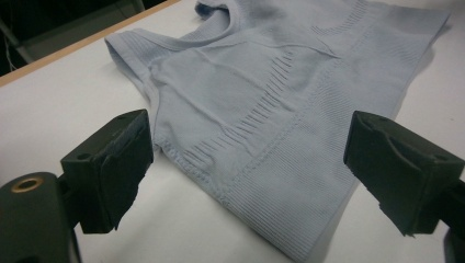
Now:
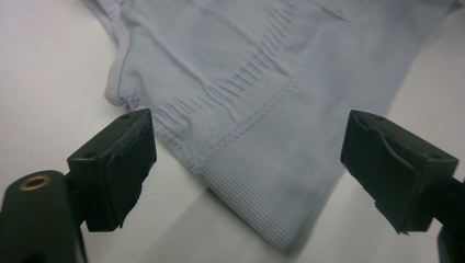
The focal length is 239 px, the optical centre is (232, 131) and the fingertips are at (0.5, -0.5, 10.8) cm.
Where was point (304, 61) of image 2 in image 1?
[306, 97]
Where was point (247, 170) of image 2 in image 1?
[266, 195]
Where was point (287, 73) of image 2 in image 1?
[292, 109]
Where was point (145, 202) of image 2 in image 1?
[181, 230]
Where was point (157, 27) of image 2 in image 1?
[180, 84]
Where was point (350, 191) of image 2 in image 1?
[361, 208]
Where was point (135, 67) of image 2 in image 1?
[165, 118]
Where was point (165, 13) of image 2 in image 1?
[186, 72]
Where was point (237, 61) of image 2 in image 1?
[248, 104]
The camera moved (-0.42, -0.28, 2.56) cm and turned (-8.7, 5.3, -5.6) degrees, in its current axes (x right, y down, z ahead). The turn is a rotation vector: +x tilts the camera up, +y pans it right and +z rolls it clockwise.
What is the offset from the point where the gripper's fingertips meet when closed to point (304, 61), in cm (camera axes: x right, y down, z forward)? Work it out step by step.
In image 1: (306, 97)
Lens distortion: small
With the camera's turn undone = (306, 97) rotated by (8.7, -5.3, 5.6) degrees = (289, 67)
Shift in x = 289 − 304 = -15 px
Pixels from centre = 289 − 232 = 57 px
Depth = (focal length × move right − pixels from centre × move ahead) ÷ shift = (239 × (-0.42) − 57 × 2.56) ÷ (-15) = (-100.38 − 145.92) ÷ (-15) = -246.3 ÷ (-15) = 16.4 cm
Right of the camera = (x − centre x) × depth ÷ focal length = (304 − 232) × 16.4 ÷ 239 = 4.9 cm
Down from the camera = (y − centre y) × depth ÷ focal length = (61 − 131) × 16.4 ÷ 239 = -4.8 cm
Offset = (right, down, depth) − fingertips = (4.9, -4.8, 16.4) − (0.5, -0.5, 10.8) = (4.4, -4.3, 5.6) cm
If I closed now, would that point be between the fingertips? no
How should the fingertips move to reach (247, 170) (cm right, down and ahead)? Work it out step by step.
In image 1: (266, 195)
Lens distortion: small
With the camera's turn undone = (266, 195) rotated by (8.7, -5.3, 5.6) degrees = (239, 159)
Shift in y = 159 − 170 = -11 px
Pixels from centre = 159 − 131 = 28 px
Depth = (focal length × move down − pixels from centre × move ahead) ÷ shift = (239 × (-0.28) − 28 × 2.56) ÷ (-11) = (-66.92 − 71.68) ÷ (-11) = -138.6 ÷ (-11) = 12.6 cm
Right of the camera = (x − centre x) × depth ÷ focal length = (247 − 232) × 12.6 ÷ 239 = 0.8 cm
Down from the camera = (y − centre y) × depth ÷ focal length = (170 − 131) × 12.6 ÷ 239 = 2.1 cm
Offset = (right, down, depth) − fingertips = (0.8, 2.1, 12.6) − (0.5, -0.5, 10.8) = (0.3, 2.6, 1.8) cm
If I closed now, would that point be between the fingertips? no
